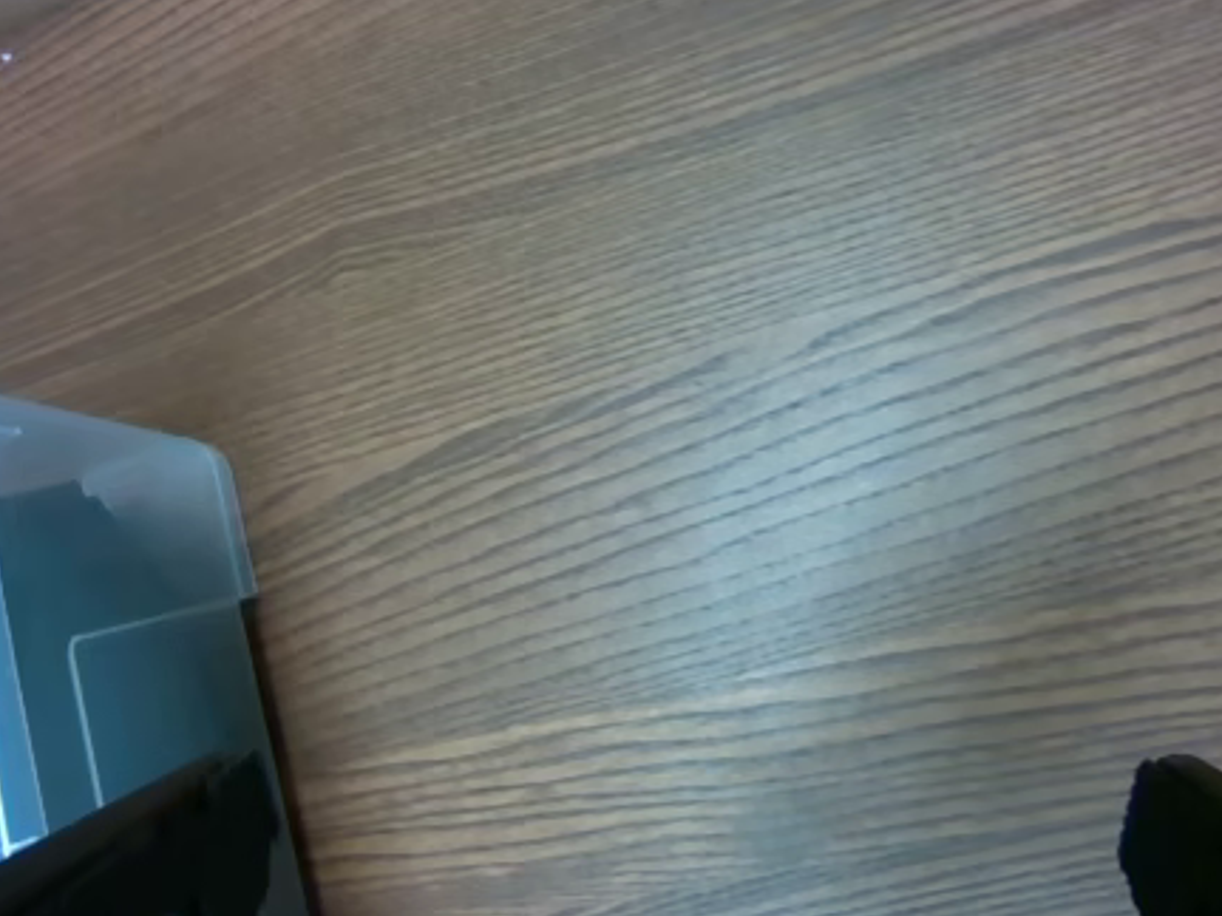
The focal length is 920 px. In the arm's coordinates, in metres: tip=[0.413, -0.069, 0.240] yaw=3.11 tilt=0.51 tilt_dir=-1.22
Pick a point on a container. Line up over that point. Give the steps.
Container: pixel (29, 585)
Where the gripper would land: (840, 588)
Offset right in the picture ≈ -0.239 m
Offset up in the picture ≈ 0.005 m
Picture right, in the arm's axes = (cos(yaw), sin(yaw)) = (cos(3.11), sin(3.11)) = (-1.000, 0.032)
Picture up, in the arm's axes = (-sin(yaw), cos(yaw)) = (-0.032, -1.000)
Move = offset right × picture right + offset up × picture up = -0.239 × (-1.000, 0.032) + 0.005 × (-0.032, -1.000) = (0.239, -0.013) m
Goal = tip + move = (0.413, -0.069) + (0.239, -0.013) = (0.652, -0.082) m
Distance to move = √(0.239² + (-0.013)²) = 0.239 m
Lined up before moving (within 0.02 m)? 0.239 ≥ 0.02, so no
